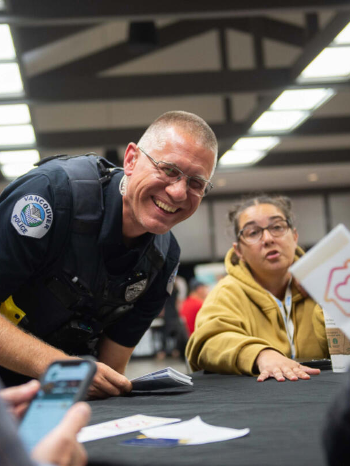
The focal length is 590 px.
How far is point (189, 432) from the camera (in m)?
0.98
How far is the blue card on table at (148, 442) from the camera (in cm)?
92.1
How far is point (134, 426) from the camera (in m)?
1.07
